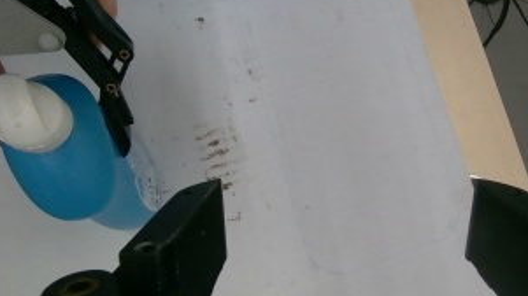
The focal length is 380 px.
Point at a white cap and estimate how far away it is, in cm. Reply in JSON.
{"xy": [28, 114], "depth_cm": 17.5}
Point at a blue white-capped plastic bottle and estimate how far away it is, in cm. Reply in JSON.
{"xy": [78, 181], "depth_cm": 20.6}
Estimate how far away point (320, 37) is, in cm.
42.6
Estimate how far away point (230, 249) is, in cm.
37.2
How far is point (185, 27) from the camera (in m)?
0.40
